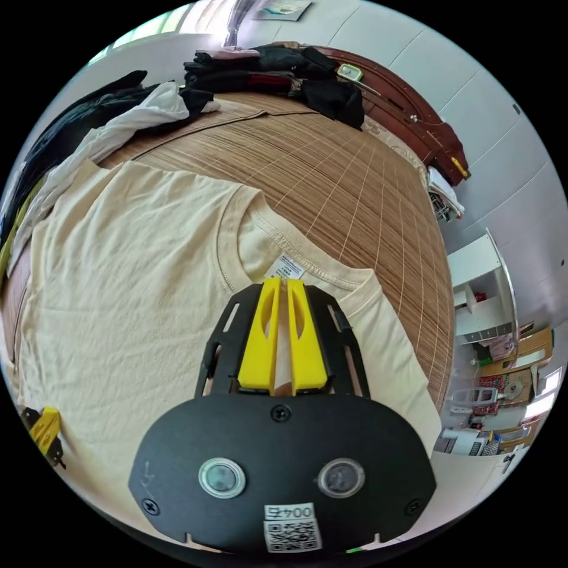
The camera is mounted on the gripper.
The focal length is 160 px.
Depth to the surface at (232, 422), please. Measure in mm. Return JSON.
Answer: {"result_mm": 40}
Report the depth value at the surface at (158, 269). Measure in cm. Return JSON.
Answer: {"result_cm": 13.4}
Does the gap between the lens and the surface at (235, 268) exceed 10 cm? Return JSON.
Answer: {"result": true}
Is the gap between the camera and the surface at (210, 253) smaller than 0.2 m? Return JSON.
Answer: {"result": true}
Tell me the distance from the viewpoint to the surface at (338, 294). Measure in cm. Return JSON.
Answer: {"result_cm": 19.2}
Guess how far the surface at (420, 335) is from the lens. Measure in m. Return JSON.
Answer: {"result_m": 0.228}
